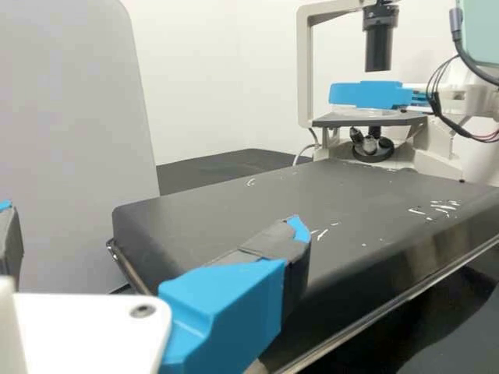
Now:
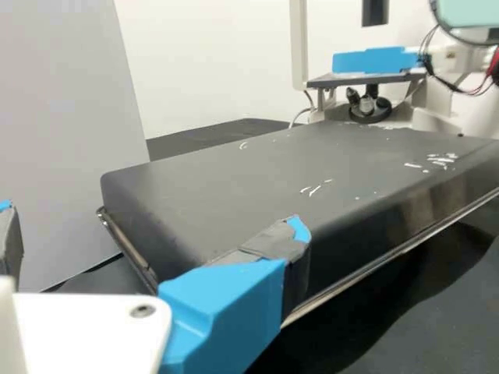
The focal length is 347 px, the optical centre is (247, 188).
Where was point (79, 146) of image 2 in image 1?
[93, 180]
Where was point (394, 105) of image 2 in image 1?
[396, 145]
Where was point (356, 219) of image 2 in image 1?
[362, 266]
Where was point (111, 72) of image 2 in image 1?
[129, 111]
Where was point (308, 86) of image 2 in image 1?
[313, 124]
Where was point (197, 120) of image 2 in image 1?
[203, 149]
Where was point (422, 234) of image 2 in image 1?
[426, 281]
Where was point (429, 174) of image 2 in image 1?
[433, 221]
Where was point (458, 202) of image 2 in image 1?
[460, 249]
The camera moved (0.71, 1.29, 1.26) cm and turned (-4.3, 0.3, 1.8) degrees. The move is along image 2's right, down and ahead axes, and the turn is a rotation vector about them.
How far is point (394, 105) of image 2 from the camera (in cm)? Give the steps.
Match in image 1: (396, 145)
Lens distortion: small
Corrected for the turn = (396, 145) rotated by (4.3, -0.3, -1.8) degrees = (394, 114)
Shift in y = 114 - 105 = 9 px, too small to triangulate
Depth ≈ 65.2 cm
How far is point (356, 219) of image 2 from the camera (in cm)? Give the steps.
Match in image 1: (362, 266)
Lens distortion: small
Corrected for the turn = (362, 266) rotated by (4.3, -0.3, -1.8) degrees = (360, 235)
Shift in y = 235 - 219 = 16 px
Pixels from centre = 235 - 188 = 47 px
Depth = (focal length × move down - pixels from centre × move ahead) / shift = (347 × 1.29 - 47 × 1.26) / 16 = (447.63 - 59.22) / 16 = 388.41 / 16 = 24.3 cm
